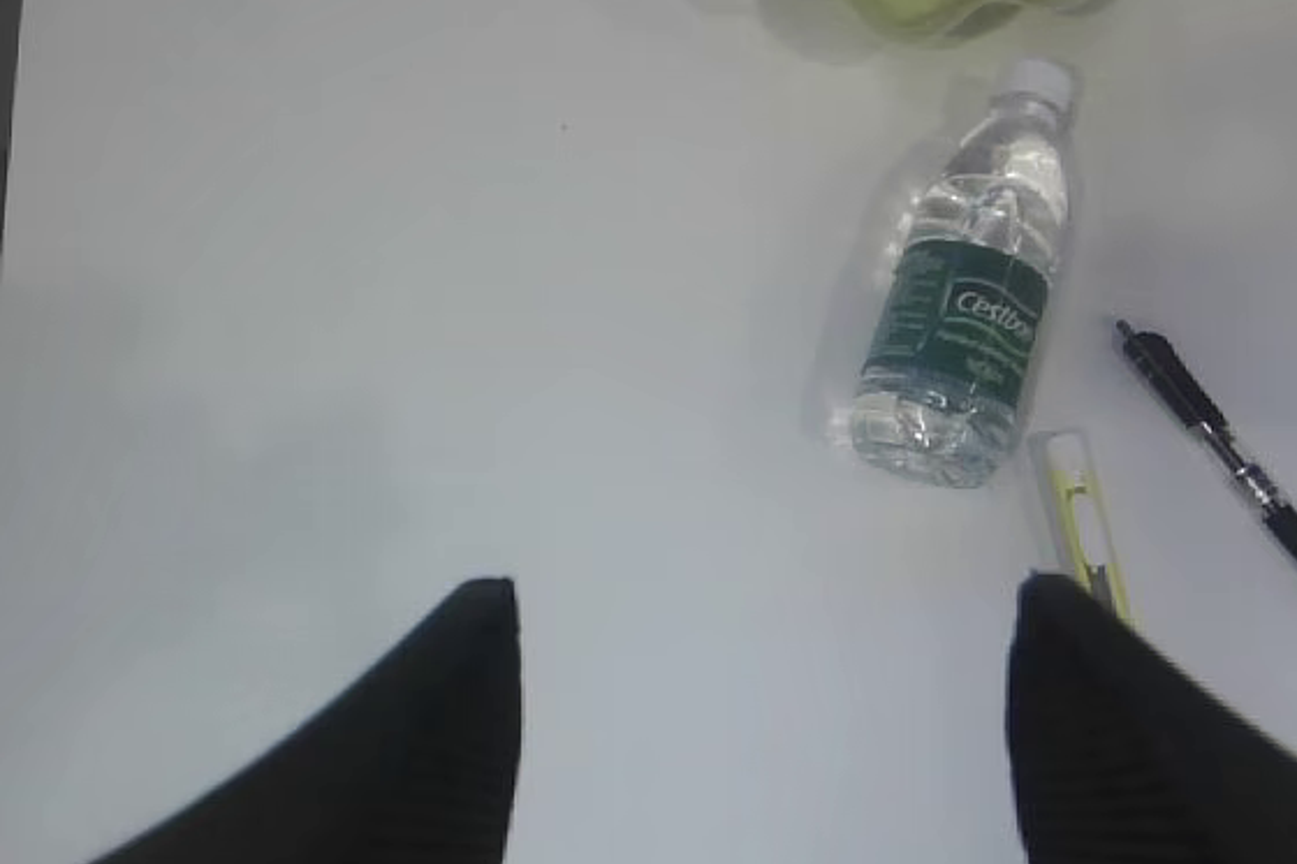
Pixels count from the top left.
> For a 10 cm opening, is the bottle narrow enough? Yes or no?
Yes.
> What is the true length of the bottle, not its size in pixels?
17.7 cm.
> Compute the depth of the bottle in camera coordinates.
41.9 cm.
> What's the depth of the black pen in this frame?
46.4 cm.
